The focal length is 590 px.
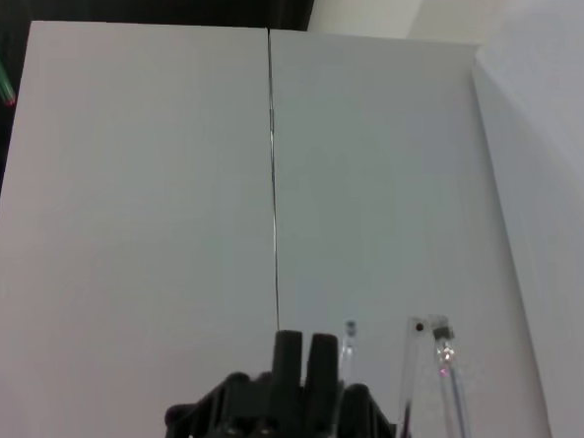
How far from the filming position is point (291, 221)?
920 mm

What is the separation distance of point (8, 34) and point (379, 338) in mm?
3610

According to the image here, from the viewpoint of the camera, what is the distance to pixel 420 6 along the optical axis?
1.88m

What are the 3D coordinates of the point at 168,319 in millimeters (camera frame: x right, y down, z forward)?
(-172, 141, 840)

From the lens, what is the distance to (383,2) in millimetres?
2262

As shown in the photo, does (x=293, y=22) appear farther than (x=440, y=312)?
Yes

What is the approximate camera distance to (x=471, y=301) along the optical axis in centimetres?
90.9

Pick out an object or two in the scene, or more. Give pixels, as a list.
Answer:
- clear glasses [442,363]

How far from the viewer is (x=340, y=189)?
95.2 centimetres

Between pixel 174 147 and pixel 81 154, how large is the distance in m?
0.14

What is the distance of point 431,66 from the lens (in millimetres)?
1064

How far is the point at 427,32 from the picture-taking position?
5.997 ft

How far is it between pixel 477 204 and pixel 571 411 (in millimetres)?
340

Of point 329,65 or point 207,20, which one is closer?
point 329,65

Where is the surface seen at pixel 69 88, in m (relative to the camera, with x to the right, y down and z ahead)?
(-0.352, -0.207, 0.959)

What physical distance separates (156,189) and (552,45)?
0.60 meters

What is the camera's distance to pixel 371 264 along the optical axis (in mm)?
910

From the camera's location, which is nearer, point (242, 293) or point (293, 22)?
point (242, 293)
